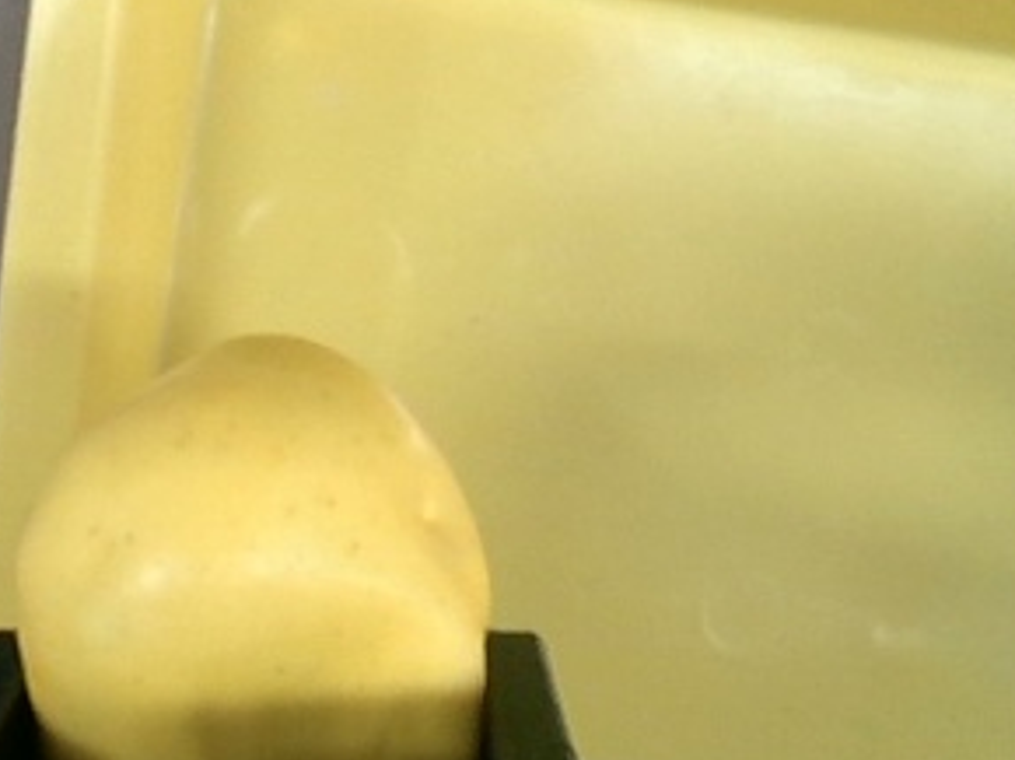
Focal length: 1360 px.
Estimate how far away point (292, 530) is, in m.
0.123
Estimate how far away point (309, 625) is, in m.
0.122
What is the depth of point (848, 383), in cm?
24.1
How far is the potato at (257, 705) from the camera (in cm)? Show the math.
Actual span ≈ 4.3 cm
Opposite edges: (33, 705), (481, 705)
Span in the image = 481 - 33 = 448 px
Depth = focal length × actual span / span in the image = 1360 × 4.3 / 448 = 13.1 cm
